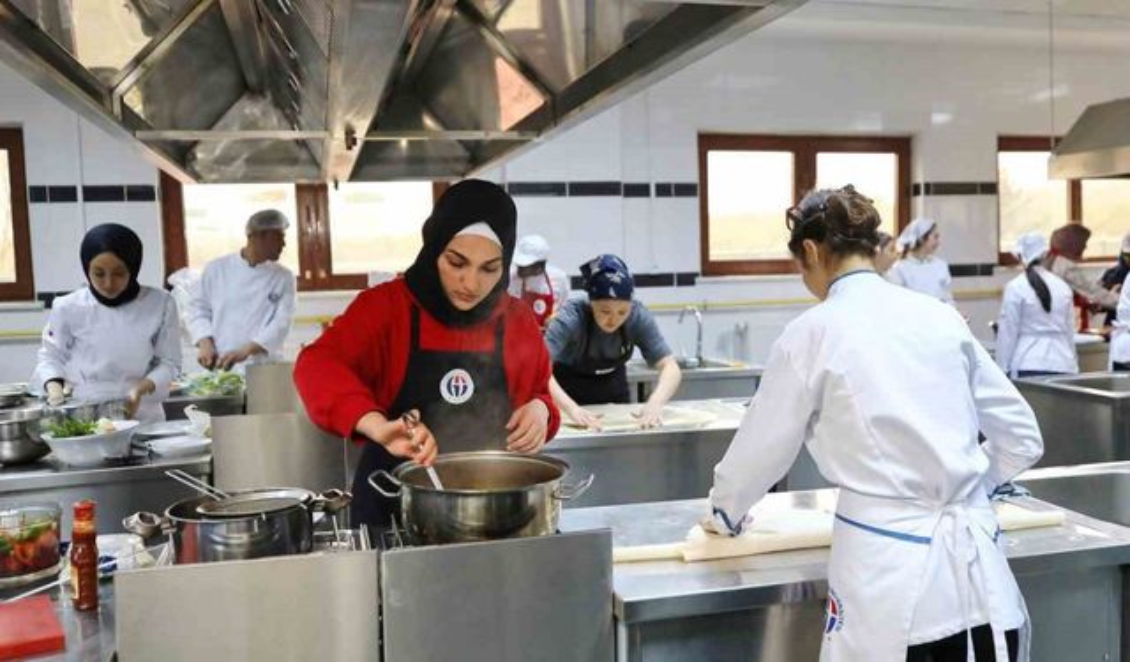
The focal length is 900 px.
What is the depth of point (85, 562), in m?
1.518
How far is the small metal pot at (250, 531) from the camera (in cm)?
130.7
